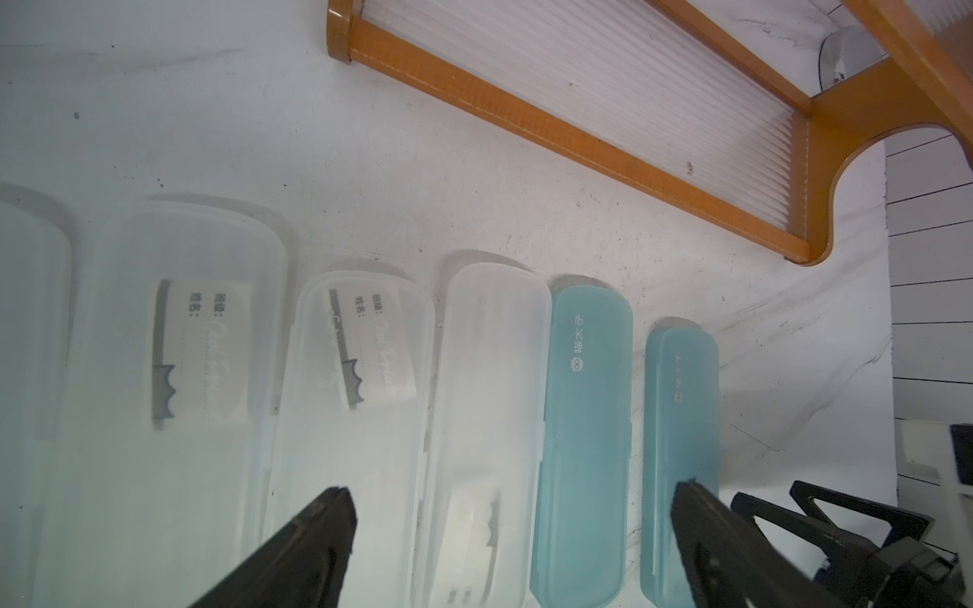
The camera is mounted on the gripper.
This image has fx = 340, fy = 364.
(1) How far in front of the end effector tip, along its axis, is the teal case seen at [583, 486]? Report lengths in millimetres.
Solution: roughly 106 millimetres
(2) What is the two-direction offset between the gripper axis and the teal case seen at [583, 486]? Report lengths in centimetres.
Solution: right: 6.1 centimetres, down: 13.8 centimetres
